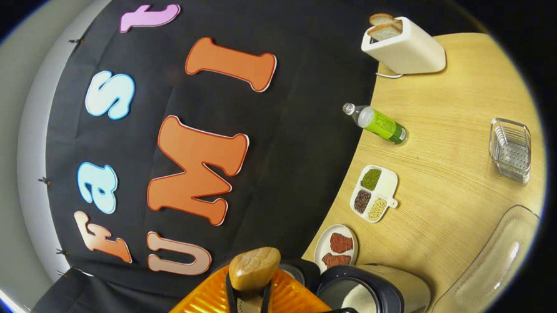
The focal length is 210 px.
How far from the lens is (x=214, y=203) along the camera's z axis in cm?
66.4

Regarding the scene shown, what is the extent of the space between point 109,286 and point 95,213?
1.865ft

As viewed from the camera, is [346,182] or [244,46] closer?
[244,46]

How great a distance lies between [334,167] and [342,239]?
0.298 meters

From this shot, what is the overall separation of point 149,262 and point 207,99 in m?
0.872

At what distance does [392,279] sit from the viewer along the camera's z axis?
229mm

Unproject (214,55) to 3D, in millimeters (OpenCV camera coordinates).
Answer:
(-200, -397, 583)

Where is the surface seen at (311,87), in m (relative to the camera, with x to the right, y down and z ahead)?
(0.121, -0.274, 0.668)

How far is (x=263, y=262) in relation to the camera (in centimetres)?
10.2

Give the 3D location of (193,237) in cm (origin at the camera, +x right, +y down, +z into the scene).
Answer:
(-32.6, 35.8, 67.7)

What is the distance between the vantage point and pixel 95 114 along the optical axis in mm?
510

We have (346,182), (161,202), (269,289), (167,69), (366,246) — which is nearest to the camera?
(269,289)

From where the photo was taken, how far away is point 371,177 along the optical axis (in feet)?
1.891

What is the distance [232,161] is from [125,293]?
104.6cm

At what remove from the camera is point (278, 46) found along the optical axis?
0.619 m

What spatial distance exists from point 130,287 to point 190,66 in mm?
1290

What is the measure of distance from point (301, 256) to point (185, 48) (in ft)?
3.479

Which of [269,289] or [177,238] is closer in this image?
[269,289]

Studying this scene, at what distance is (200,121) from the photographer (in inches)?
24.10

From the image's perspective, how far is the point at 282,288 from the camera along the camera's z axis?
9.5 centimetres

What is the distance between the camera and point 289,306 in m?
0.076

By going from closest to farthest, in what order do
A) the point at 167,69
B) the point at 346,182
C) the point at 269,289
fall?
the point at 269,289 → the point at 167,69 → the point at 346,182

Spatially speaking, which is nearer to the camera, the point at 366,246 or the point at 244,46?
the point at 366,246
